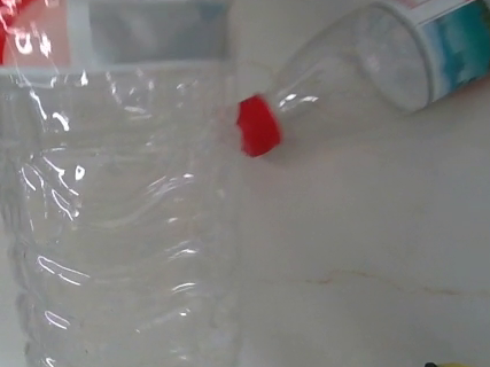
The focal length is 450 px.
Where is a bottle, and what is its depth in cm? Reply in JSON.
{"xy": [403, 52], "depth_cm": 24.3}
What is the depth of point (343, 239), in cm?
25.3
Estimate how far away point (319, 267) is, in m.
0.249
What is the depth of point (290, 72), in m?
0.274
